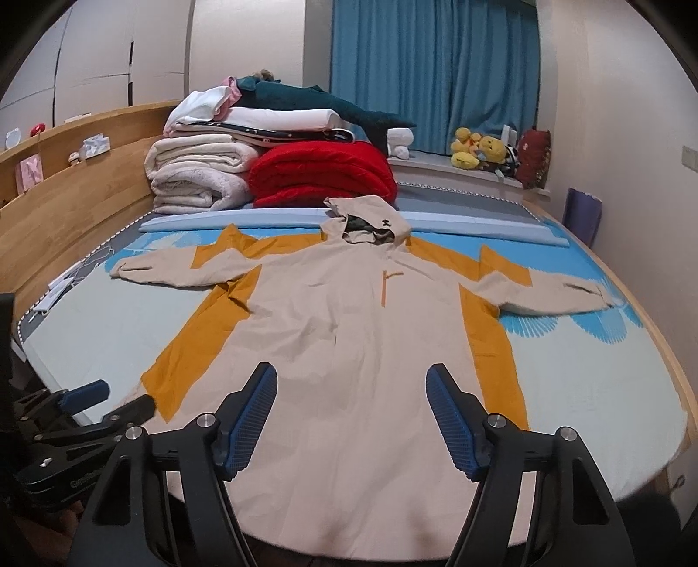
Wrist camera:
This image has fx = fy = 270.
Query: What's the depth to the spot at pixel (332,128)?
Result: around 0.914m
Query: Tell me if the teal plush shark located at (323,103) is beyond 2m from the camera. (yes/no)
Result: no
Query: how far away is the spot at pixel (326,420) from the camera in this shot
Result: around 0.320m
